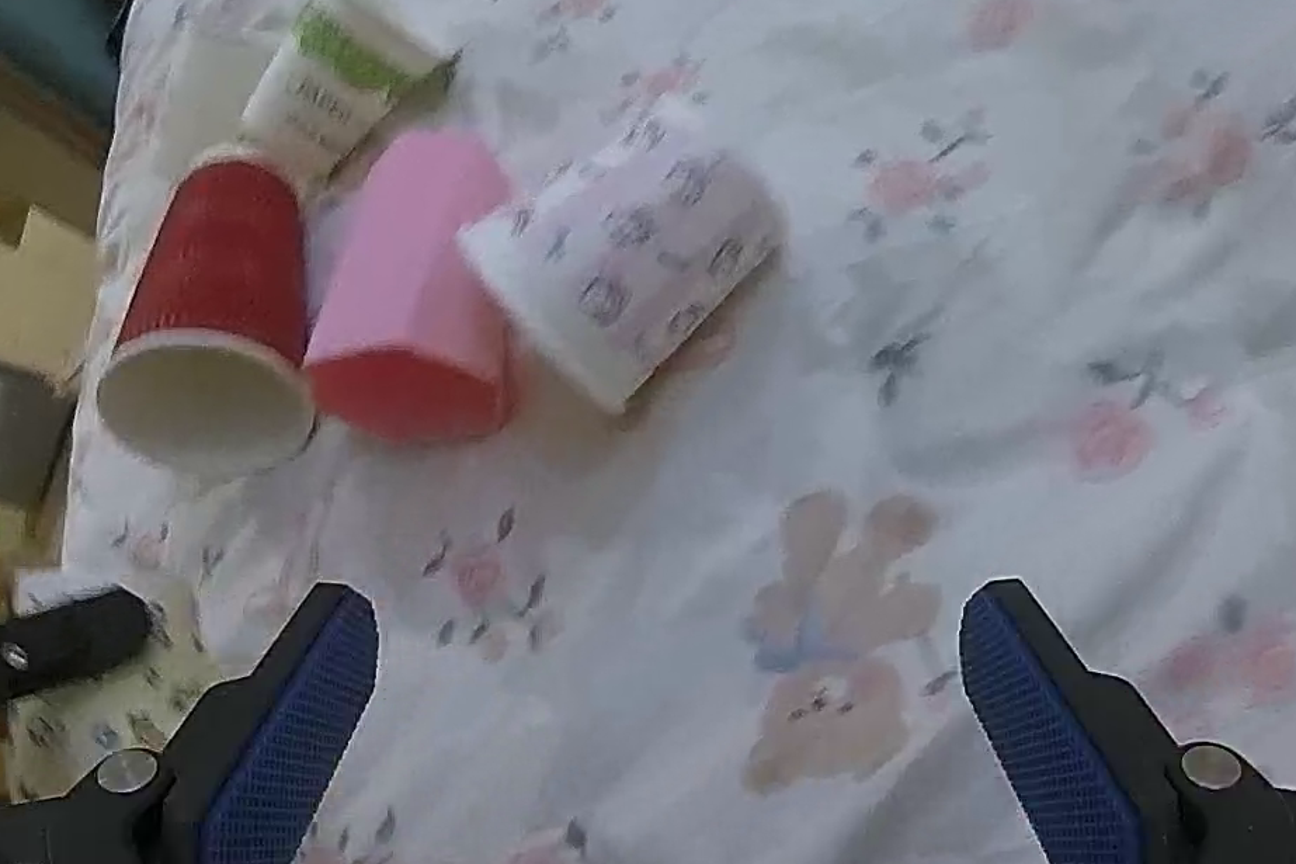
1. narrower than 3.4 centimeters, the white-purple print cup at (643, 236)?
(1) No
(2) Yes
(1)
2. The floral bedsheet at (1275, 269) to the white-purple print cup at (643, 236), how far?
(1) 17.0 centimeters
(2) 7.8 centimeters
(1)
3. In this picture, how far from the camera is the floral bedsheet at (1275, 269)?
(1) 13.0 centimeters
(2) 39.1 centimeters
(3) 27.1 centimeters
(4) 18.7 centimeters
(4)
